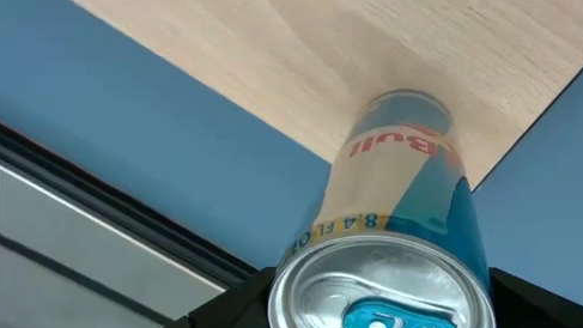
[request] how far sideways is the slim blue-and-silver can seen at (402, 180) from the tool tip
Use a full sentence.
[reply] The lateral move that lines the hand up with the slim blue-and-silver can seen at (402, 180) is 5 mm to the right.
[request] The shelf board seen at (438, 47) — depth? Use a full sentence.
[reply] Relative to the camera, the shelf board seen at (438, 47) sits at a depth of 173 mm.
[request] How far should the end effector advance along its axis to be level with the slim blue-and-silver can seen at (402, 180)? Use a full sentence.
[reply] Only counting the approach direction, the slim blue-and-silver can seen at (402, 180) is forward of the fingertip plane by 7 mm.
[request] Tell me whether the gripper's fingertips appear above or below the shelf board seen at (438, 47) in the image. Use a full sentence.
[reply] The gripper's fingertips appear below the shelf board seen at (438, 47) in the image.
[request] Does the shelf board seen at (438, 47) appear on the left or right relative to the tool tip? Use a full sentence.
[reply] To line up with the shelf board seen at (438, 47), the gripper must shift right.
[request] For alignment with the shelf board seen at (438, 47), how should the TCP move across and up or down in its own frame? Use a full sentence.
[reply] Aligning the claw with the shelf board seen at (438, 47) in the tool frame takes 31 mm to the right and 68 mm up.
